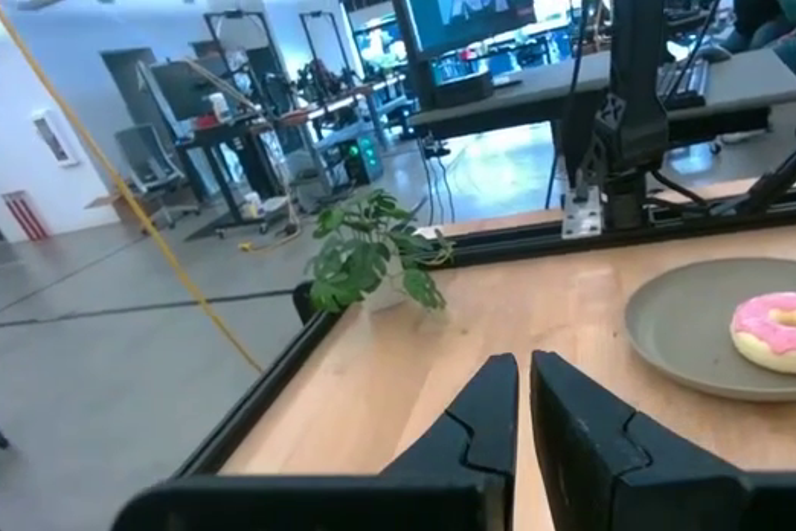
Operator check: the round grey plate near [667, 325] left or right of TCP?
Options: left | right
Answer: right
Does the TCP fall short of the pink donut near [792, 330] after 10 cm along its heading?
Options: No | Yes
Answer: Yes
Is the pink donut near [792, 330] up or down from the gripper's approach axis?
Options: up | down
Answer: down
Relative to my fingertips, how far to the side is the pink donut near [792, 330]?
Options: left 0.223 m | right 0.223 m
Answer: right 0.223 m
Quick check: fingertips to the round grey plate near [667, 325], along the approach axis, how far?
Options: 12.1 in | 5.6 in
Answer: 12.1 in
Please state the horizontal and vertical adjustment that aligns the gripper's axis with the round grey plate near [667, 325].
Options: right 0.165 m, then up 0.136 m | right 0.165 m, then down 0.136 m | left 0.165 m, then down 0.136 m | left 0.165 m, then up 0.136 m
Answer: right 0.165 m, then down 0.136 m
